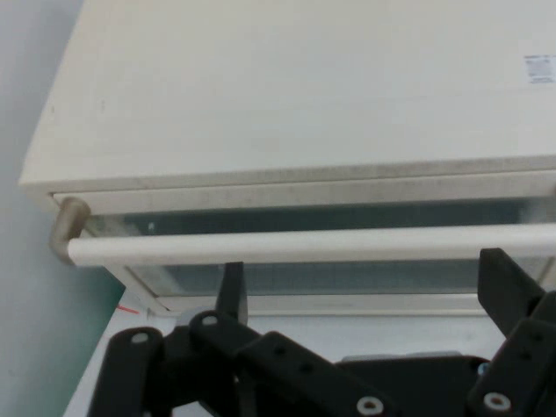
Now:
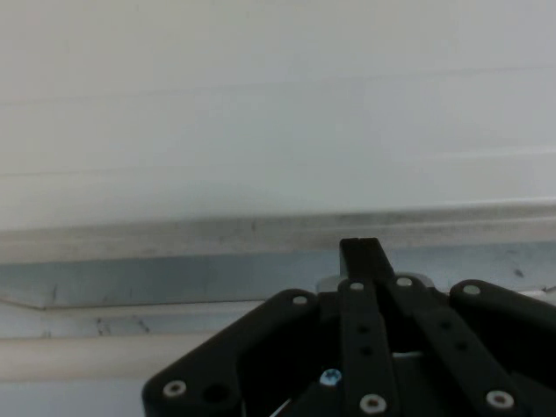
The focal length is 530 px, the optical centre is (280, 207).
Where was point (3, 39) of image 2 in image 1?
[189, 83]
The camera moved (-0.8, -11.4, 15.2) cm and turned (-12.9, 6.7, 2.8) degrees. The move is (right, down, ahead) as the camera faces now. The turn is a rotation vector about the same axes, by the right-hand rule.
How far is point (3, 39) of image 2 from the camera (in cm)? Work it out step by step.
In image 1: (189, 83)
Lens distortion: small
Corrected for the turn = (189, 83) rotated by (12.9, -6.7, -2.8) degrees = (103, -51)
Shift in x = 103 - 3 = 100 px
Pixels from centre = 103 - 280 = -177 px
Depth = (focal length * move right - pixels from centre * move ahead) / shift = (530 * (-0.8) - (-177) * 15.2) / 100 = (-424 - (-2690.4)) / 100 = 2266.4 / 100 = 22.7 cm
